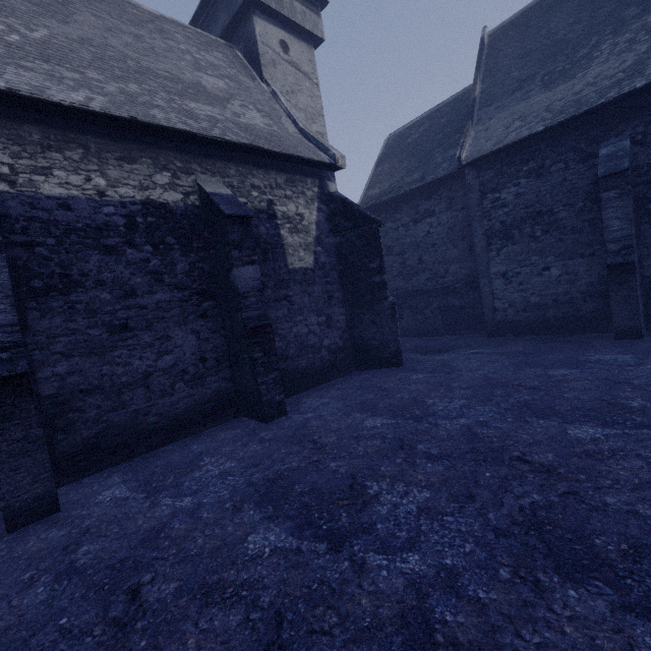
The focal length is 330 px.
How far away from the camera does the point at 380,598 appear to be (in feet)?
8.87

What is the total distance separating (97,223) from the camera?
21.5 ft

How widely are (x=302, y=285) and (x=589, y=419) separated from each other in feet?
24.2

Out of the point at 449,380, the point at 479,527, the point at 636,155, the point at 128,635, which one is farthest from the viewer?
the point at 636,155

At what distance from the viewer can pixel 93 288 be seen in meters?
6.43

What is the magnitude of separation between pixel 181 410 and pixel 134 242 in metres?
3.82

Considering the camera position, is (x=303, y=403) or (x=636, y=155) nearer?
(x=303, y=403)

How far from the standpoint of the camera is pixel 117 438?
6539 mm

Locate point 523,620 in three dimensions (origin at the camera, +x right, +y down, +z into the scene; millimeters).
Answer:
(1427, 2131, 2348)

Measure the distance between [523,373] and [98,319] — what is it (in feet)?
31.3

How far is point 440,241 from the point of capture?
14.9 metres

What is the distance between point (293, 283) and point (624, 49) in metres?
12.4

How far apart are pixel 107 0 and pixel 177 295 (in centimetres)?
989

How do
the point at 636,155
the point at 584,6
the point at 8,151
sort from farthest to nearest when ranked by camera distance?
the point at 584,6, the point at 636,155, the point at 8,151

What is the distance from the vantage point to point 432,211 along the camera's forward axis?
1491 cm

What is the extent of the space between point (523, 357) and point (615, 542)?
7365 millimetres

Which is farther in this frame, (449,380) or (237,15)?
(237,15)

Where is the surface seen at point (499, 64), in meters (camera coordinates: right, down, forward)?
(7.27, -10.88, 13.57)

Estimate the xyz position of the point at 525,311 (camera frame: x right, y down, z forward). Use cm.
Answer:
(755, -52, 1229)

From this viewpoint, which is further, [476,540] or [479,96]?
[479,96]

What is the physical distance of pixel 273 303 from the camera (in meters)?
9.20

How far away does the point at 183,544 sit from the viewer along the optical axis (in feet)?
12.4

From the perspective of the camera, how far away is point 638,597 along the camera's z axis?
2.38 meters
